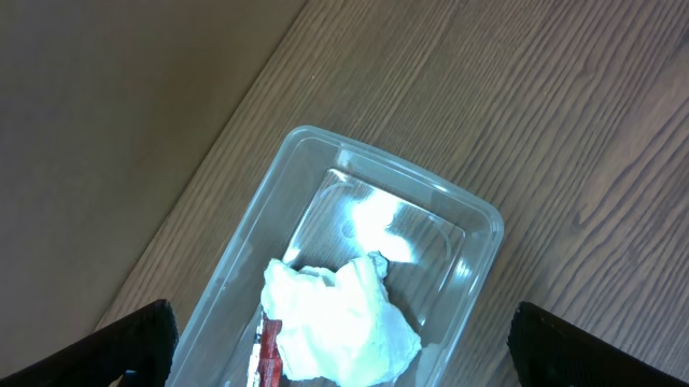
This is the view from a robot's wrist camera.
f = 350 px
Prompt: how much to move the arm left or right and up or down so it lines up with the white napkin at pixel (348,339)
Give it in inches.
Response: 0.2 inches right, 7.1 inches down.

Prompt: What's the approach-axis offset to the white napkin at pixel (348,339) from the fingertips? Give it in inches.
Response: Around 6.2 inches.

